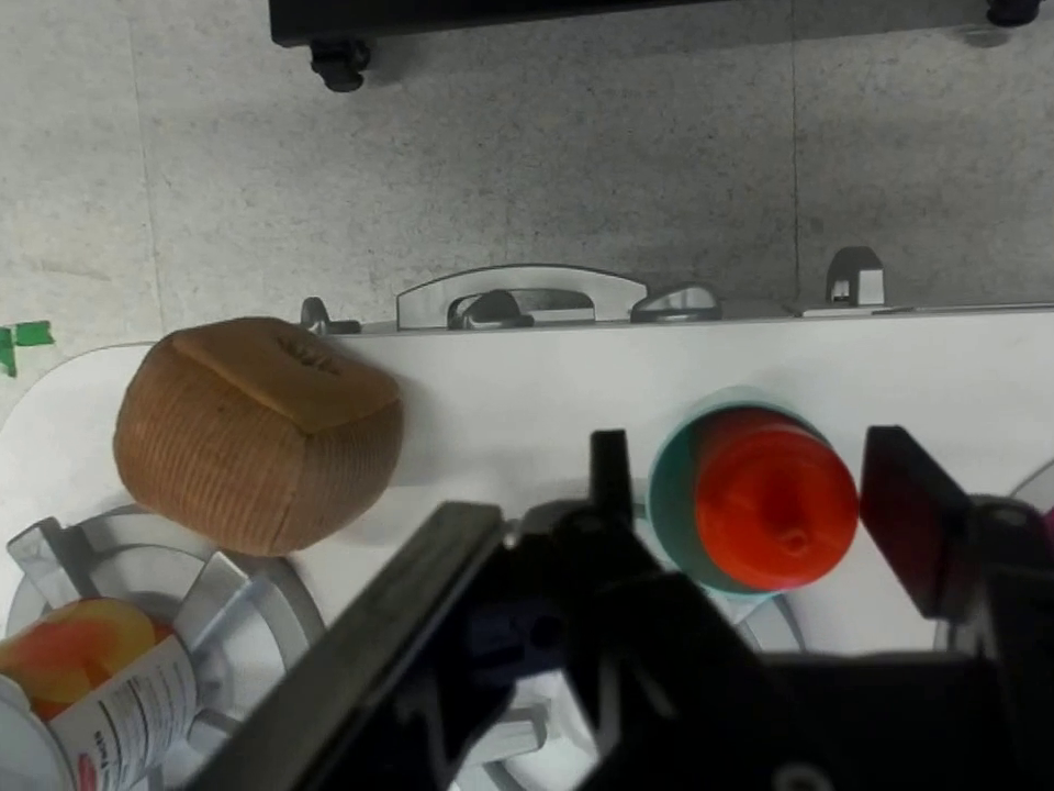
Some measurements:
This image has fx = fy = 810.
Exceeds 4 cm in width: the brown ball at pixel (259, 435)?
Yes.
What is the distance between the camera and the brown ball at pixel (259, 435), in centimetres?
21.5 cm.
